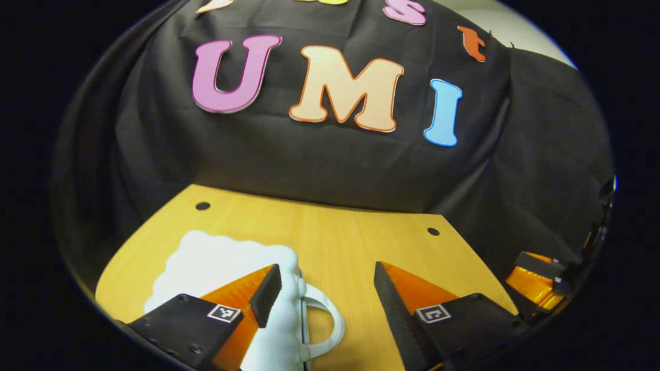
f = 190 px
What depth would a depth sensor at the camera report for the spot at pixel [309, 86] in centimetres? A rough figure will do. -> 50
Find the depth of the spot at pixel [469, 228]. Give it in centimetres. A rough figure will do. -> 68
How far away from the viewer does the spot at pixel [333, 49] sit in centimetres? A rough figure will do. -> 44
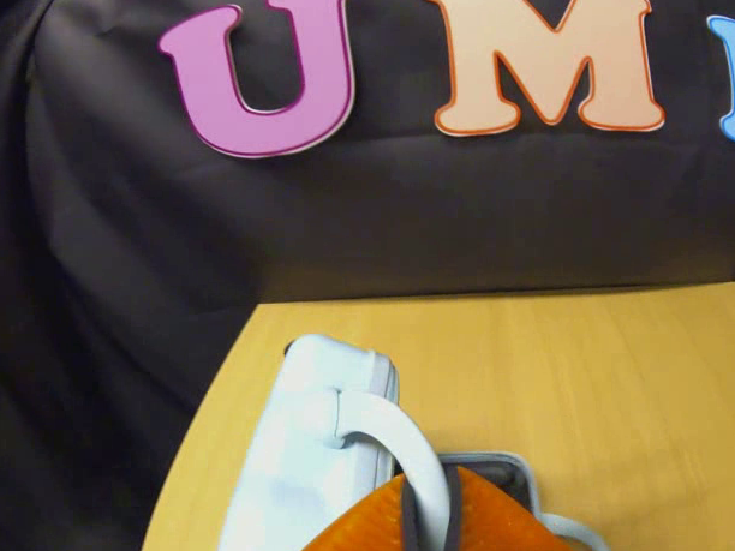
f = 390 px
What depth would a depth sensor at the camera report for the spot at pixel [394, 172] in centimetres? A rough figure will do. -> 54
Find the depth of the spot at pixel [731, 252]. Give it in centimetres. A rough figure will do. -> 49
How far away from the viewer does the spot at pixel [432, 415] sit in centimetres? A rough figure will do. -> 46
